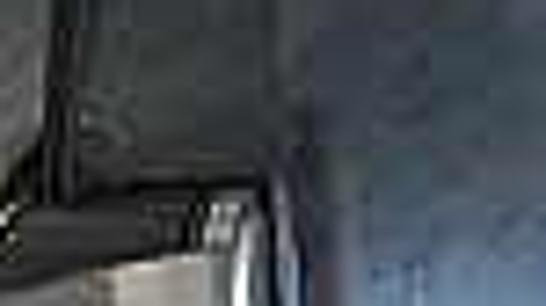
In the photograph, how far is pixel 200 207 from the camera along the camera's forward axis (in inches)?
14.18

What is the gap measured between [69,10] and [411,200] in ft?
1.024

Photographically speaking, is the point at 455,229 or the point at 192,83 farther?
the point at 192,83

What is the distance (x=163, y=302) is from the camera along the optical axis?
283 millimetres

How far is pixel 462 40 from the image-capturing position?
408 mm

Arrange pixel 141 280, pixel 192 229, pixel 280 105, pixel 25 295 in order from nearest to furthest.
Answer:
pixel 25 295 → pixel 141 280 → pixel 192 229 → pixel 280 105

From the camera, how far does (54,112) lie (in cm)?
48.7

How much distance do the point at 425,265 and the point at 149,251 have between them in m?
0.167

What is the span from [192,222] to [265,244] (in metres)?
0.047

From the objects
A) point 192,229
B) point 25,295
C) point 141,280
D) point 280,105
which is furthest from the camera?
point 280,105

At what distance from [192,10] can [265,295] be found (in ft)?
0.798

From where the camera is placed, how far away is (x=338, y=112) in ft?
1.380

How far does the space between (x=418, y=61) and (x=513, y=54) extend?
5.5 cm

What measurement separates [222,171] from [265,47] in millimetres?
98

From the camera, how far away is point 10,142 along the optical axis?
0.484 meters

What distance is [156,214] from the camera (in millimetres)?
360

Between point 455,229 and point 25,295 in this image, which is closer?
point 25,295

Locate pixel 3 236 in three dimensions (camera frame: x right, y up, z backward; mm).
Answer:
(-165, -52, -376)

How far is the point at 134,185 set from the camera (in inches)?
18.69

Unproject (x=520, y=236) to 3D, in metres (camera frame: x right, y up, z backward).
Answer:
(0.142, -0.048, -0.384)

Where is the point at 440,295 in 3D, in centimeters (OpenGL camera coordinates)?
(9.8, -8.4, -39.0)

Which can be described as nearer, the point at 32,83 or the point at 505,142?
the point at 505,142

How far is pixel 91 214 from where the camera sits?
37.2cm
